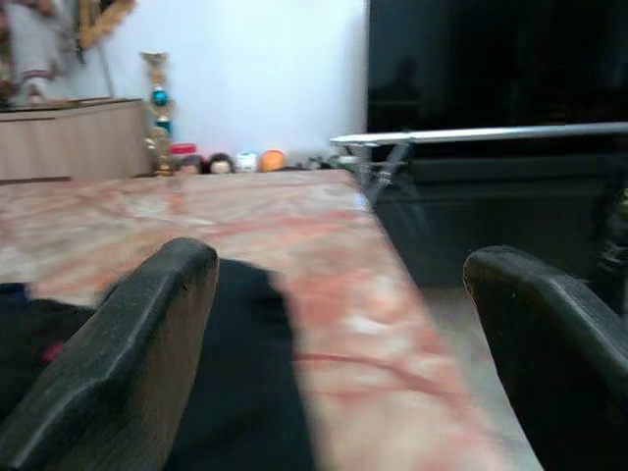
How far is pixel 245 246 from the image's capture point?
1.688ft

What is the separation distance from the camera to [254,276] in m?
0.348

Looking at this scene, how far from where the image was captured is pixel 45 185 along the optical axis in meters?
0.839

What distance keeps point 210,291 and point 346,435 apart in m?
0.188

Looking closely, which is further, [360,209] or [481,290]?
[360,209]

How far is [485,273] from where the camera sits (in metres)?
0.093

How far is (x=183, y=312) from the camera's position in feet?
0.245

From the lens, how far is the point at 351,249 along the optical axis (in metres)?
0.507

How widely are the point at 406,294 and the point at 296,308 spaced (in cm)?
11.4

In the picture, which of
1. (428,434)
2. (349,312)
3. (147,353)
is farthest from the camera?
(349,312)

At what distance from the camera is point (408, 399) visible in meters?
0.273

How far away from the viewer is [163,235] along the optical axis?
0.557m

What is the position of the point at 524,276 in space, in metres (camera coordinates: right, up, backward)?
(0.041, -0.008, -0.079)

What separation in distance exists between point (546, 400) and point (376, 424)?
204 mm

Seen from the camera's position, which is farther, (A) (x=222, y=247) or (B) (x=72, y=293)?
(A) (x=222, y=247)

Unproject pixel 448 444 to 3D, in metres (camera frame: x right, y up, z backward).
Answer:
(0.078, -0.125, -0.239)

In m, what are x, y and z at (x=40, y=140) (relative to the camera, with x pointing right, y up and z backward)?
(-0.672, 0.231, -0.942)

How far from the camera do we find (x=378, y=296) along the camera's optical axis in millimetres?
399

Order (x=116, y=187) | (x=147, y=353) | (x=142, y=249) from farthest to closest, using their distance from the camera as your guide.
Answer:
(x=116, y=187)
(x=142, y=249)
(x=147, y=353)

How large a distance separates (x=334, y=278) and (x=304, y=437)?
216 millimetres

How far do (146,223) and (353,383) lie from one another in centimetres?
45.0

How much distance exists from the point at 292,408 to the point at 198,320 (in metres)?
0.186

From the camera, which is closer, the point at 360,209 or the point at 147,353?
the point at 147,353
